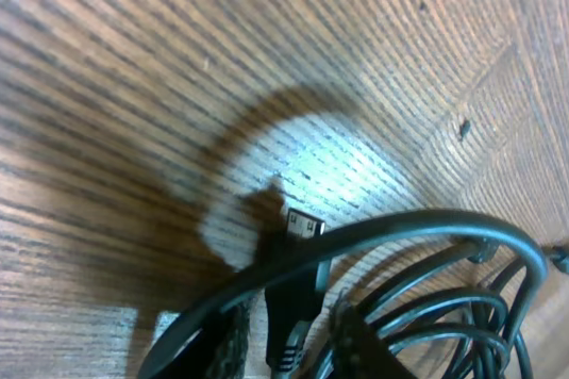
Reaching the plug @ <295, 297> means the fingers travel 0.1 inches right, 0.5 inches up and 0.3 inches back.
